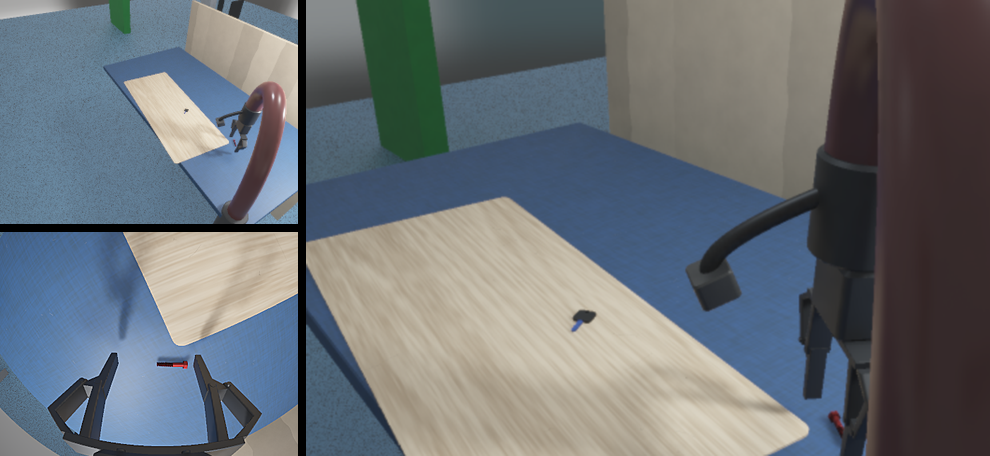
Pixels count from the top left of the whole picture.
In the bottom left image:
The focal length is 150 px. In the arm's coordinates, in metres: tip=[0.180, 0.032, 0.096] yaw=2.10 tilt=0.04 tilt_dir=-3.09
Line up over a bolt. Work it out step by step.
Bolt: at (174, 364)
Going straight down, the gripper lands at: (156, 350)
Gap right in the picture ≈ 0.022 m
Gap up in the picture ≈ -0.015 m
Picture right, in the arm's axes = (cos(yaw), sin(yaw)) = (cos(2.10), sin(2.10)) = (-0.505, 0.863)
Picture up, in the arm's axes = (-sin(yaw), cos(yaw)) = (-0.863, -0.505)
Move = gap right × picture right + gap up × picture up = 0.022 × (-0.505, 0.863) + (-0.015) × (-0.863, -0.505) = (0.002, 0.027) m
Target = tip + move = (0.180, 0.032) + (0.002, 0.027) = (0.182, 0.059) m
Length of the move = √(0.002² + 0.027²) = 0.027 m
Already lined up (within 0.02 m)? 0.027 ≥ 0.02, so no
